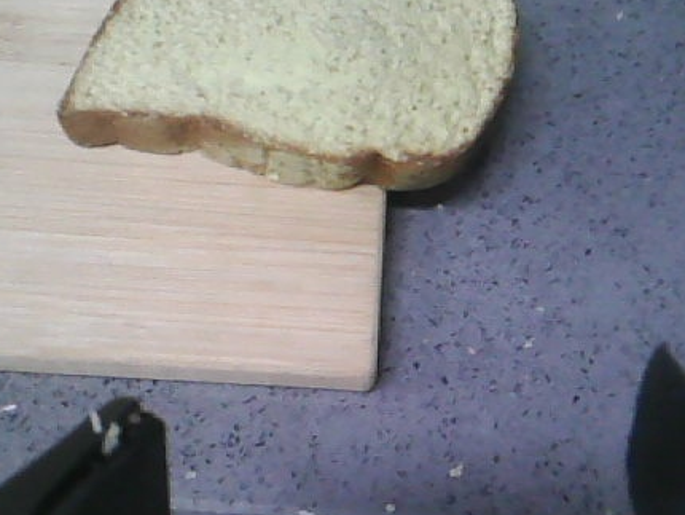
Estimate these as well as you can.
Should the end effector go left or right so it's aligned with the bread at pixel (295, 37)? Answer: Left
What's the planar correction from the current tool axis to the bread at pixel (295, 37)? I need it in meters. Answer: Left: 0.033 meters; up: 0.039 meters
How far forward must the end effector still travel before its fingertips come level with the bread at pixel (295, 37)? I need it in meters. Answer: 0.182 meters
